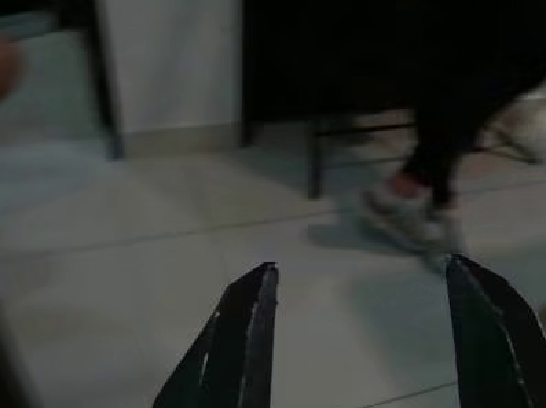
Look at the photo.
farther of the spot at (545, 353) and the spot at (231, 293) - the spot at (231, 293)
the spot at (454, 289) vs the spot at (493, 308) closest - the spot at (493, 308)
the spot at (483, 313) range from camera - 8 centimetres
the spot at (216, 361) range from camera - 8 centimetres
the spot at (535, 393) depth (from camera) - 7 centimetres
